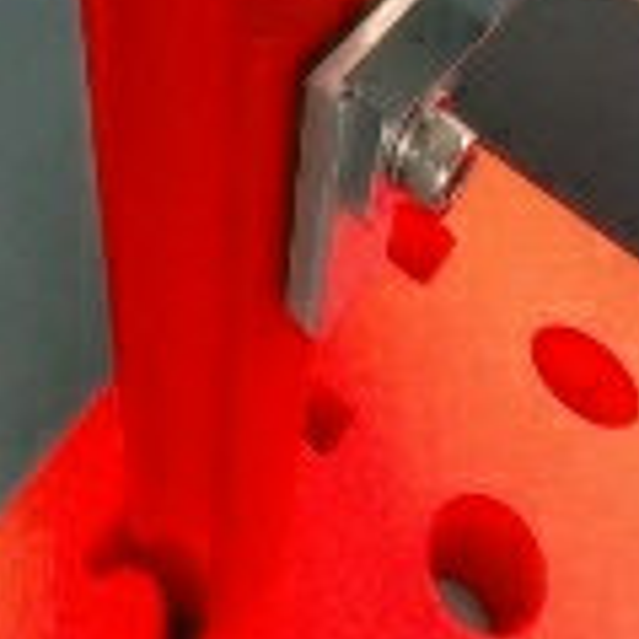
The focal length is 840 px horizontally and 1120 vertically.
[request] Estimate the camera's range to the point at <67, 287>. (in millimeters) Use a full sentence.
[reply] Measured from the camera, the point at <67, 287> is 355 millimeters away.
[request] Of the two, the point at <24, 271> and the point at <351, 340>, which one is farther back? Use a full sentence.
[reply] Of the pair the point at <24, 271> and the point at <351, 340>, the one farther out is the point at <24, 271>.
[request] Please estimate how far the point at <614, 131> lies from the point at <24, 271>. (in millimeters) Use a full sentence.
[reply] distance from the point at <614, 131> to the point at <24, 271> is roughly 265 millimeters
